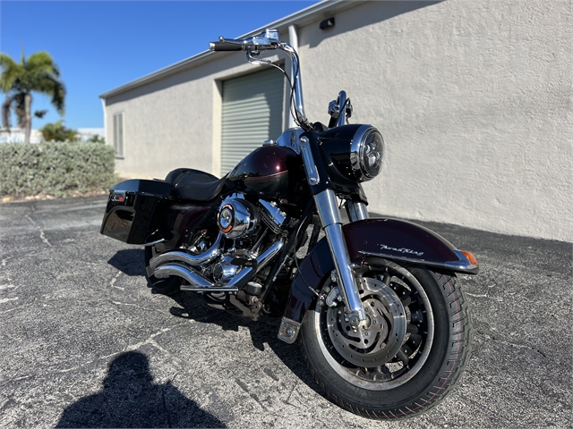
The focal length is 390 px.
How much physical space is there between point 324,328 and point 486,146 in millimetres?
4889

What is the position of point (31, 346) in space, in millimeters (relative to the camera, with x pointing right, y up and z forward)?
(-1720, -892, 2635)

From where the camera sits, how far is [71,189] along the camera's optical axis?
34.9 ft

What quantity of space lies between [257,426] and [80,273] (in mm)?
3093

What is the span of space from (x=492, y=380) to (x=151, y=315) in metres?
2.48

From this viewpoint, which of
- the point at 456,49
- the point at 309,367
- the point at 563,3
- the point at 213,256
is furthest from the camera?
the point at 456,49

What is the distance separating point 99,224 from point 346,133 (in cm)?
579

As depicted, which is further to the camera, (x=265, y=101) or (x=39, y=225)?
(x=265, y=101)

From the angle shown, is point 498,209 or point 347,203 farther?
point 498,209

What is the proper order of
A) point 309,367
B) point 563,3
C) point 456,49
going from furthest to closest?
point 456,49 → point 563,3 → point 309,367

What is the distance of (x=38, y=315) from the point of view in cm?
311

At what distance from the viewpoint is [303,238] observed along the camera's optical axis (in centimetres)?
242

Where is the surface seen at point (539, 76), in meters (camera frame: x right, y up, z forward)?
(3.41, 1.86, 5.25)

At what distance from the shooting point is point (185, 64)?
12.0 meters

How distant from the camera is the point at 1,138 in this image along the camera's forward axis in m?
12.3

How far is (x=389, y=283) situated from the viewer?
2020 millimetres

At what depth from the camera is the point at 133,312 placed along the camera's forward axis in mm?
3221

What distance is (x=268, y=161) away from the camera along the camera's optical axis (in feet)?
7.29

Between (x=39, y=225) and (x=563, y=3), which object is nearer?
(x=563, y=3)

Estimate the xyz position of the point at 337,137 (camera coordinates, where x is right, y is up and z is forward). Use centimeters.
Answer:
(28, 42, 210)

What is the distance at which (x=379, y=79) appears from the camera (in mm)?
7020

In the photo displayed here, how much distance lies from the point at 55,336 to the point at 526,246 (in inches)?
210

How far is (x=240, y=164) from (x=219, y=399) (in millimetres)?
1339
